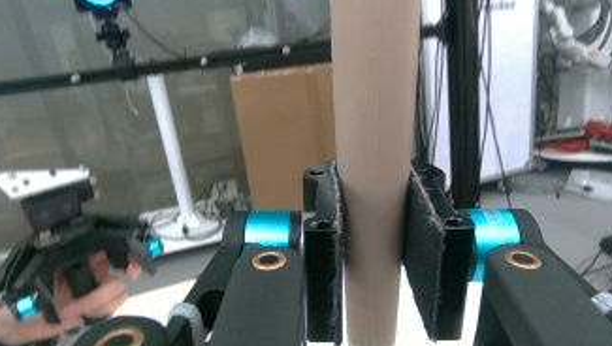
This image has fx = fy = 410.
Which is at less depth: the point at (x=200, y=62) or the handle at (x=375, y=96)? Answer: the handle at (x=375, y=96)
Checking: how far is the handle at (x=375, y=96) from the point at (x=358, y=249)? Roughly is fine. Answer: 39 mm
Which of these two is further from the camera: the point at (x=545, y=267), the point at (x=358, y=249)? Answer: the point at (x=358, y=249)
